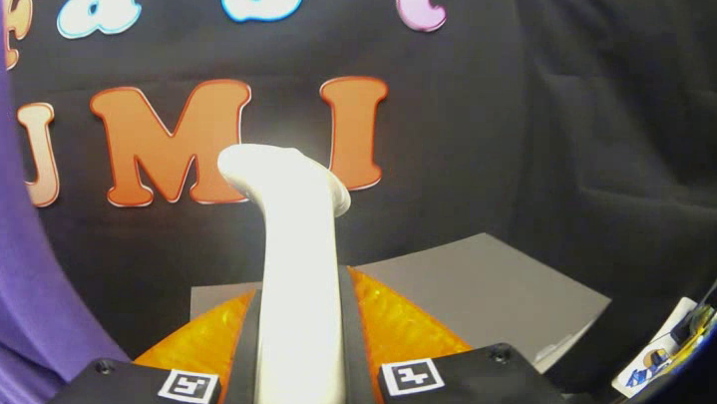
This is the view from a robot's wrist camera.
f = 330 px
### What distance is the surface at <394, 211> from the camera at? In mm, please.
Around 867 mm.

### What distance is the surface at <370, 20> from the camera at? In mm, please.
Around 649 mm.

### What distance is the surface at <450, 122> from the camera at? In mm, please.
Around 824 mm.

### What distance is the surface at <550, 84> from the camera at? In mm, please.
Around 840 mm.

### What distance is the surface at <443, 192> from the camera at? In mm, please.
Around 898 mm.

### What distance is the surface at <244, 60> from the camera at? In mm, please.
Around 587 mm.

